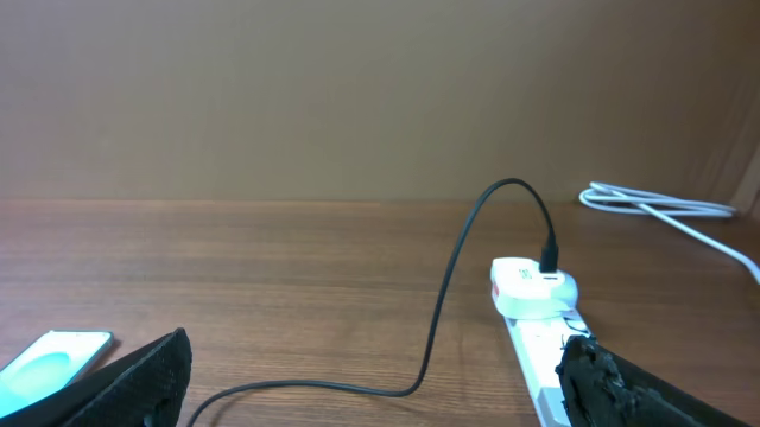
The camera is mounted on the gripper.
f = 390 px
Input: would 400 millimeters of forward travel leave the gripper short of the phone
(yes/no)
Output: No.
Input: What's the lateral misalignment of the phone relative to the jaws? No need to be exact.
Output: Left 274 millimeters.
